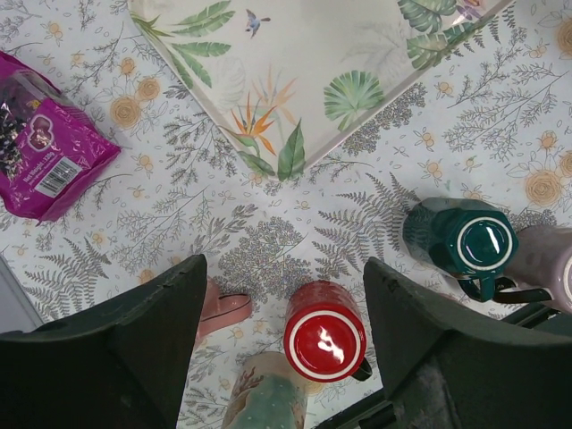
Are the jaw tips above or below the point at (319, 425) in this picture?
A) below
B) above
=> B
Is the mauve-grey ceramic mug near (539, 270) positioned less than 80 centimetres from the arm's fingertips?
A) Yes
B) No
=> A
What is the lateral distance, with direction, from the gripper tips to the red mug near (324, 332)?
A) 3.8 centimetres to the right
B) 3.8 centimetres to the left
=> A
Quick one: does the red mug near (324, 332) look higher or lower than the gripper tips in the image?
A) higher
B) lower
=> B
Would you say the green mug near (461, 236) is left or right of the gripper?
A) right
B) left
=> A
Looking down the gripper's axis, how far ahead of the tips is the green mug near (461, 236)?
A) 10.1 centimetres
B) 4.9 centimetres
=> A
